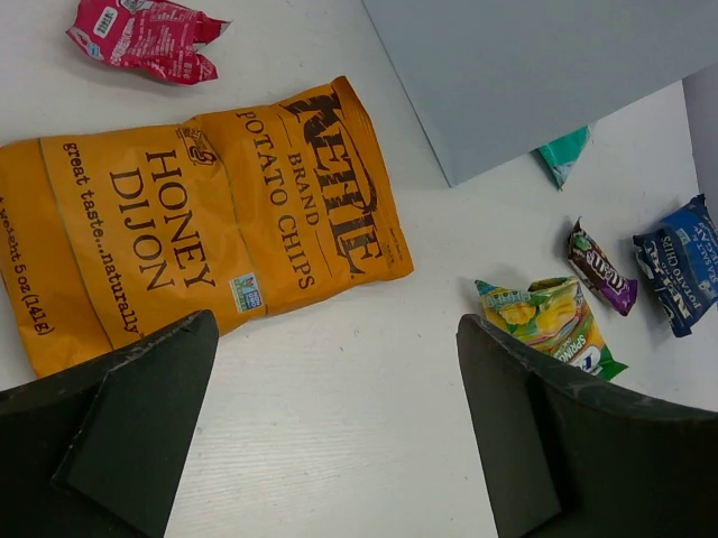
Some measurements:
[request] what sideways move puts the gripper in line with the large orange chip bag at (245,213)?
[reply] left by 6.7 centimetres
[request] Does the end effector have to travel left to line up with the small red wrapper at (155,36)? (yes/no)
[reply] yes
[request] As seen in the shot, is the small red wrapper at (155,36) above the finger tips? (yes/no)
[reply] yes
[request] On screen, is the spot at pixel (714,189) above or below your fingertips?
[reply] above
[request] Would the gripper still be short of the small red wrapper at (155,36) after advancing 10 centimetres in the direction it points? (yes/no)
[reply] yes
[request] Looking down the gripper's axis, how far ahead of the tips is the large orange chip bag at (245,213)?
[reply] 13.9 centimetres
